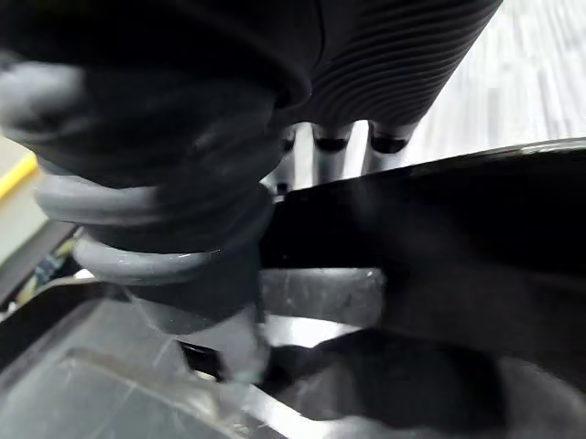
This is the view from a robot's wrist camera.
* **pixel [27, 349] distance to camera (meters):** 0.191
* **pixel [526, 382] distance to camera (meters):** 0.073
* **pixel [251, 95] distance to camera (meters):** 0.048
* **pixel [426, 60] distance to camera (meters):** 0.067
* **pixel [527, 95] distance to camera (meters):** 0.733
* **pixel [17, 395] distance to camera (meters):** 0.150
